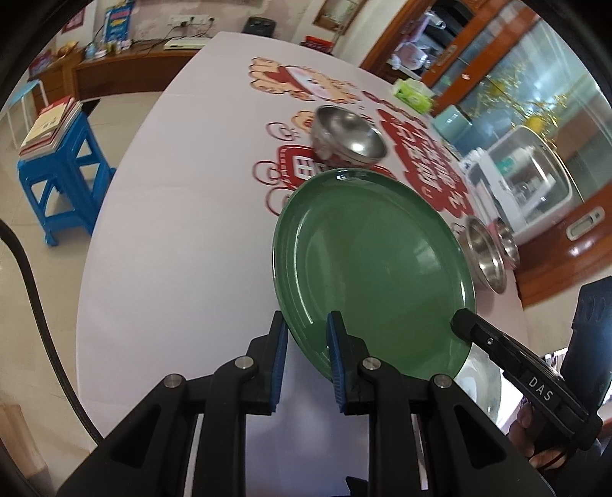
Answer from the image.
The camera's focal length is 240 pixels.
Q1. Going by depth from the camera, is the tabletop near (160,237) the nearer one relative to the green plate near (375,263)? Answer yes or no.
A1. No

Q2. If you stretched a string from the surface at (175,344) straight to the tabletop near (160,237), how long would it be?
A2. 9.5 cm

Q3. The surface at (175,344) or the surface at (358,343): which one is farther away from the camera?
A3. The surface at (175,344)

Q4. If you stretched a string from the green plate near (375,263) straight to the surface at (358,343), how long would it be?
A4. 7.9 cm

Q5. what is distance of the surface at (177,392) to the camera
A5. 5.9 cm

